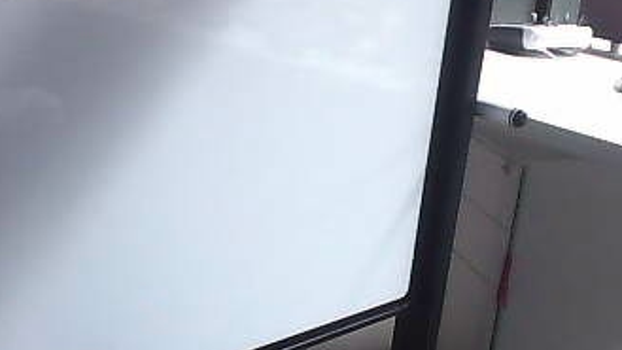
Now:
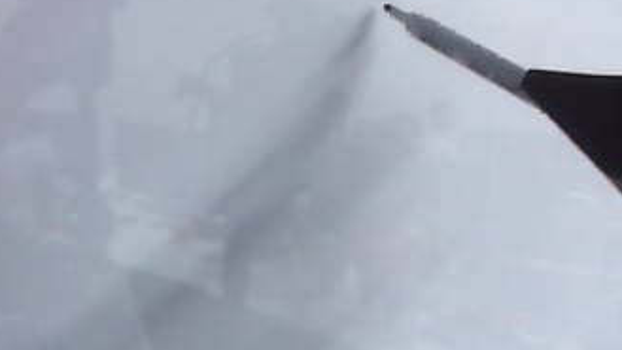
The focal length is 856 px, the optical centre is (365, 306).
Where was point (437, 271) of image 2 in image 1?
out of view
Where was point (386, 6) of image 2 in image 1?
out of view
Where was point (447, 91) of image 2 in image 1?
out of view
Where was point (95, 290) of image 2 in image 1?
out of view
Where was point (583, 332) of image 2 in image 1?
out of view
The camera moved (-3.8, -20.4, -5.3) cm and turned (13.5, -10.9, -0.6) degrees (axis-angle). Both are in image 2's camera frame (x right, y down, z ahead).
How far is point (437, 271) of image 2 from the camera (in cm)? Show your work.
Match in image 1: out of view, so can't triangulate
Estimated depth ≈ 55.6 cm
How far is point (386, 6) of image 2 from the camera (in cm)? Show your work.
Match in image 1: out of view, so can't triangulate
Estimated depth ≈ 48.4 cm
